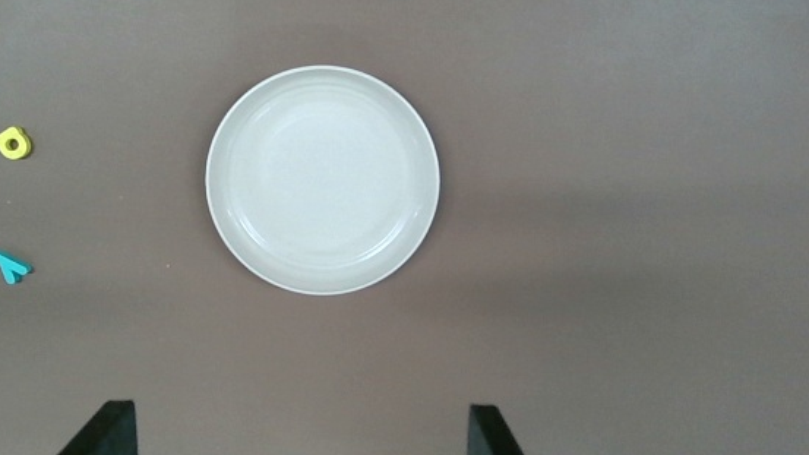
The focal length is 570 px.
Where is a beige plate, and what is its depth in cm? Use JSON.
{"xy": [322, 182], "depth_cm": 49.9}
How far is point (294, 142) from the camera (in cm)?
49.0
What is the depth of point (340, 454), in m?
0.567
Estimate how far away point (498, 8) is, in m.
0.472
